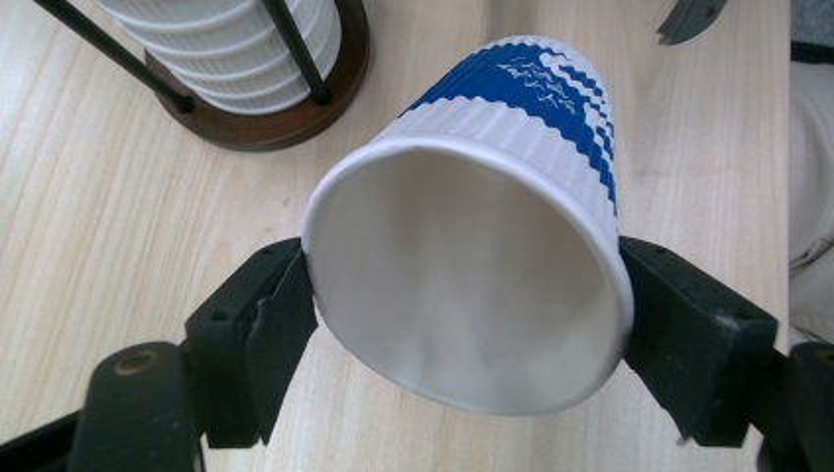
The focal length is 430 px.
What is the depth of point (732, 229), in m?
0.197
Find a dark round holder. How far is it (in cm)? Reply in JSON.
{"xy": [270, 132], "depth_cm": 19.5}
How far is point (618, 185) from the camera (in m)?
0.201
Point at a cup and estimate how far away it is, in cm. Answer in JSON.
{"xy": [471, 276], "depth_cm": 10.2}
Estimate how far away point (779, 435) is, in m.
0.061
